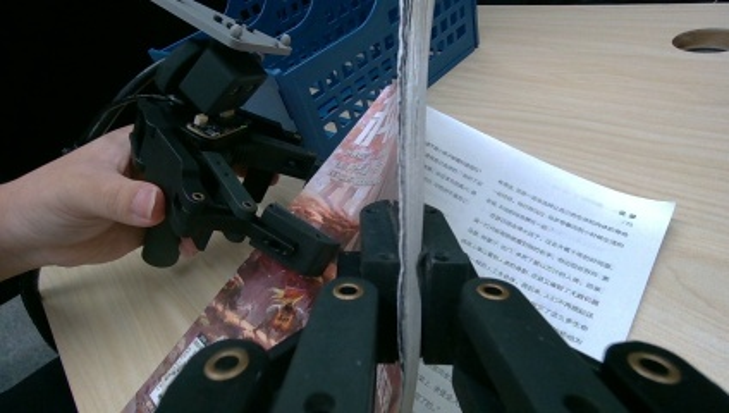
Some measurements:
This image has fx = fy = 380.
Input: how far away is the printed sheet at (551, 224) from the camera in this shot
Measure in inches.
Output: 8.9 inches
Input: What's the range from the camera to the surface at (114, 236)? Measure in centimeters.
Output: 23.6 centimeters
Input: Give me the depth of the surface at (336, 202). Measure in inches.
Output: 8.2 inches
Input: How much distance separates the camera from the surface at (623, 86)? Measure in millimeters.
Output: 308 millimeters
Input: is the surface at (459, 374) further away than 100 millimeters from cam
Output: Nope
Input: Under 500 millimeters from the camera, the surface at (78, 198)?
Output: Yep
